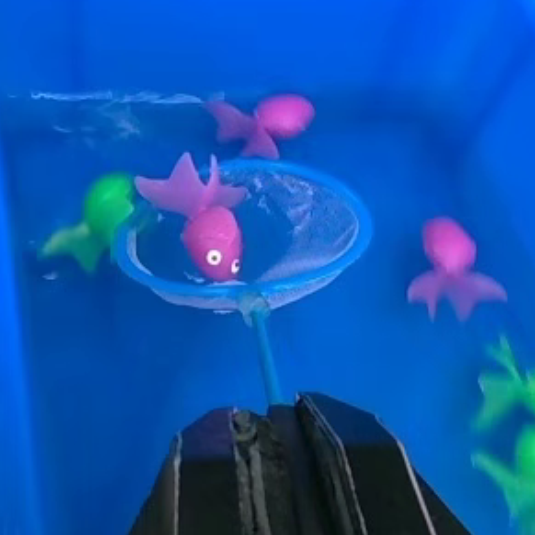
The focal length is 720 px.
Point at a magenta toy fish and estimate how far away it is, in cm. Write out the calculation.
Position in the image: (451, 247)
Opposite edges: (422, 242), (468, 313)
Size in pixels = √((468 - 422)² + (313 - 242)²) = 85 px
Physical size ≈ 2.9 cm
Distance from the camera = focal length · physical size / size in pixels = 720 · 2.9 / 85 = 24.6 cm
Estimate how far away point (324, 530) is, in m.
0.069
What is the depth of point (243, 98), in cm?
26.1
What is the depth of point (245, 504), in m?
0.067
